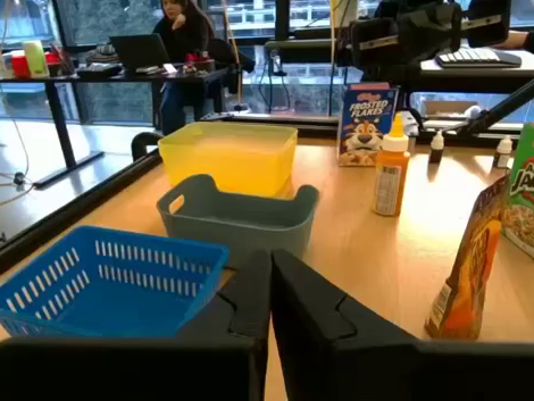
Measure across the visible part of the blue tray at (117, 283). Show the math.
Real span ≈ 16.1 cm
Edge pixels: (7, 281), (217, 283)
Span in pixels = √((217 − 7)² + (283 − 281)²) = 210 px
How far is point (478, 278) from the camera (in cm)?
25.9
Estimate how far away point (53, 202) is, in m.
2.500
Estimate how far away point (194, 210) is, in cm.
43.8
